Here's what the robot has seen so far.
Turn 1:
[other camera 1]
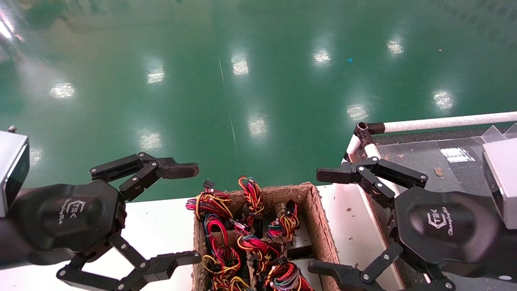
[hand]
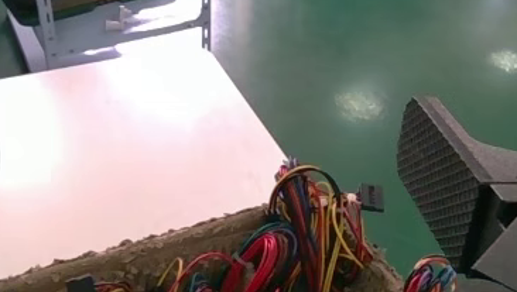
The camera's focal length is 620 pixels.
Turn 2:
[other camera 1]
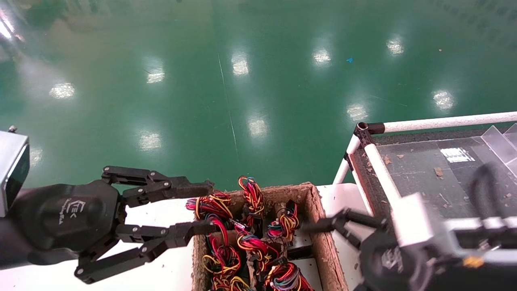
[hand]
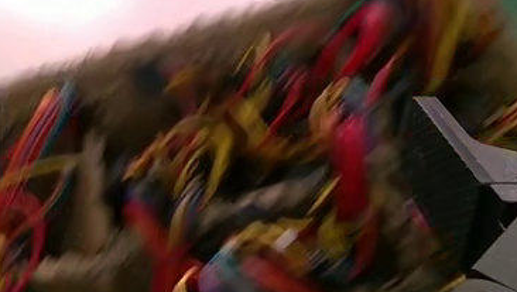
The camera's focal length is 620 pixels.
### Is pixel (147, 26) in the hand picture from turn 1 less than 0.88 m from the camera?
no

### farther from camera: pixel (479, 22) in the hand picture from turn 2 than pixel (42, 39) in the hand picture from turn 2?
no

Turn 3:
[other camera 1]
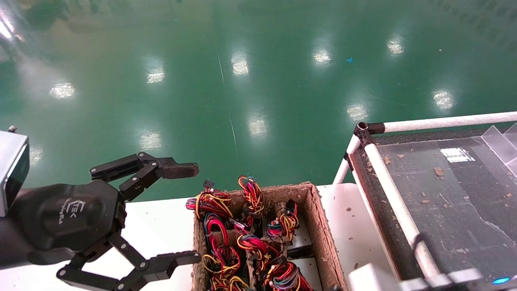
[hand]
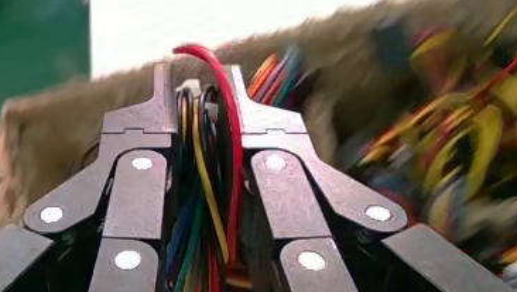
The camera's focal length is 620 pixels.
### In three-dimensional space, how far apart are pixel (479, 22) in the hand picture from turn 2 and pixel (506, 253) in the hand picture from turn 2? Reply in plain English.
The real-world distance between pixel (479, 22) in the hand picture from turn 2 and pixel (506, 253) in the hand picture from turn 2 is approximately 0.28 m.

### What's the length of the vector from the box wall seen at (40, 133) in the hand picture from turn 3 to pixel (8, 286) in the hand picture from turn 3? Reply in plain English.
A string stretched from the box wall seen at (40, 133) in the hand picture from turn 3 to pixel (8, 286) in the hand picture from turn 3 would measure 0.24 m.

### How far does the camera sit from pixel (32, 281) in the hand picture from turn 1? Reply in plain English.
The depth at pixel (32, 281) in the hand picture from turn 1 is 0.40 m.

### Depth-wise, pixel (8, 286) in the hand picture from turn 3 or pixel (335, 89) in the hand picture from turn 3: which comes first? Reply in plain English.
Between pixel (8, 286) in the hand picture from turn 3 and pixel (335, 89) in the hand picture from turn 3, the one closer to the camera is pixel (8, 286) in the hand picture from turn 3.

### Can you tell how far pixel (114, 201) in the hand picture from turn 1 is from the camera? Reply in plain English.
The z-distance from the camera to pixel (114, 201) in the hand picture from turn 1 is 0.81 m.

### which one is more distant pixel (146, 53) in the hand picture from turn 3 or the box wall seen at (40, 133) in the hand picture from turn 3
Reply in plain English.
Of pixel (146, 53) in the hand picture from turn 3 and the box wall seen at (40, 133) in the hand picture from turn 3, the one farther from the camera is pixel (146, 53) in the hand picture from turn 3.

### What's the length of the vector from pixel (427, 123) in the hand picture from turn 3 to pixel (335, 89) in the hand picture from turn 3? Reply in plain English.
The vector from pixel (427, 123) in the hand picture from turn 3 to pixel (335, 89) in the hand picture from turn 3 has a length of 0.06 m.

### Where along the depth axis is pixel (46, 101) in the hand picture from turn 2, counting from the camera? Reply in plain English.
Relative to the camera, pixel (46, 101) in the hand picture from turn 2 sits at a depth of 0.33 m.

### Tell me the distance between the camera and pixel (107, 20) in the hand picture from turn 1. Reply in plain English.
From the lens, pixel (107, 20) in the hand picture from turn 1 is about 1.74 m away.

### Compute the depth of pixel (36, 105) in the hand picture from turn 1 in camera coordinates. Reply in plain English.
Pixel (36, 105) in the hand picture from turn 1 lies at roughly 0.96 m from the camera.

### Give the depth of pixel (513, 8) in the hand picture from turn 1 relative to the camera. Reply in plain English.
Pixel (513, 8) in the hand picture from turn 1 has a depth from the camera of 2.43 m.

